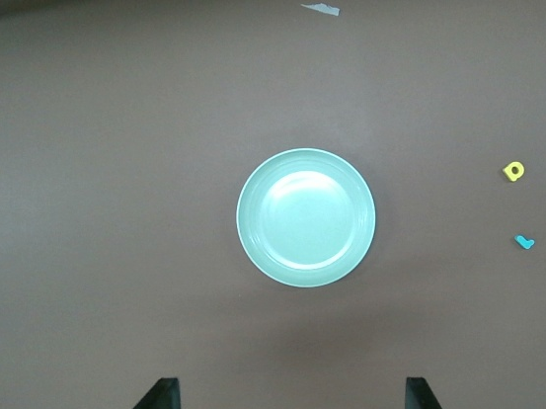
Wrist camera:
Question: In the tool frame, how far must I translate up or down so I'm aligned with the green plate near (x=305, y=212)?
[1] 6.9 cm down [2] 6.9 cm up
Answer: [2]

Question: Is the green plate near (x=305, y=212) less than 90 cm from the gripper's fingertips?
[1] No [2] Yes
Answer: [2]

